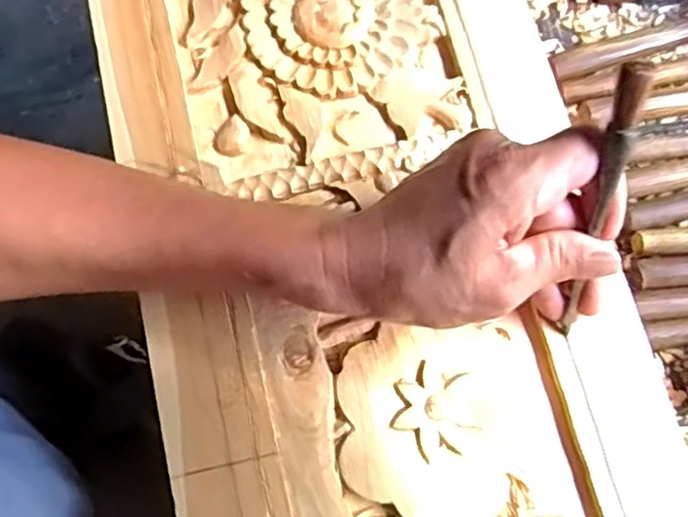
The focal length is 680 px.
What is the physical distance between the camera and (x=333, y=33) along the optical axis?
401 millimetres

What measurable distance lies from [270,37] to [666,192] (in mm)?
261

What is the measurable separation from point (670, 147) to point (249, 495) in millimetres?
327

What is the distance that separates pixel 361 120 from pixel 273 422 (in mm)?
177

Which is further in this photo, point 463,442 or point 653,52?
point 653,52

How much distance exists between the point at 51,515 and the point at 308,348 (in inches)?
6.15

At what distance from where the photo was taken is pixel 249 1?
0.406m

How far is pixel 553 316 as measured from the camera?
0.349 m

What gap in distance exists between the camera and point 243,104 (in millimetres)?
389

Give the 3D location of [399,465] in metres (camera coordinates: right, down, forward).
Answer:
(0.028, 0.103, 0.338)

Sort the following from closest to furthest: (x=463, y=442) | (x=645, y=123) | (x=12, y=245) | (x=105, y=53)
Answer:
(x=12, y=245) → (x=463, y=442) → (x=105, y=53) → (x=645, y=123)

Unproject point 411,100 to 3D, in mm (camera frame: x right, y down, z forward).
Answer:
(39, -91, 390)

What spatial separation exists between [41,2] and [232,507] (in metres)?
0.927

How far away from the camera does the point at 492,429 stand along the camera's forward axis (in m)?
0.344

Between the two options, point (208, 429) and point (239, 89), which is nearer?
point (208, 429)

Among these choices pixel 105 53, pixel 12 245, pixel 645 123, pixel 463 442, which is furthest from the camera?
pixel 645 123

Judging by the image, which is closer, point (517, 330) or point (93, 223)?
point (93, 223)

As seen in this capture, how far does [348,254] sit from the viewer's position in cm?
29.6

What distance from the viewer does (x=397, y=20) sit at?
40.2 cm

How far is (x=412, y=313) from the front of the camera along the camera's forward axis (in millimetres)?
297

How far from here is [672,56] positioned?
44.8 centimetres

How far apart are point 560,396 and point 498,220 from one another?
0.121m

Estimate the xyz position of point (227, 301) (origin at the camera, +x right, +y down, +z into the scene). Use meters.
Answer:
(-0.062, 0.023, 0.358)
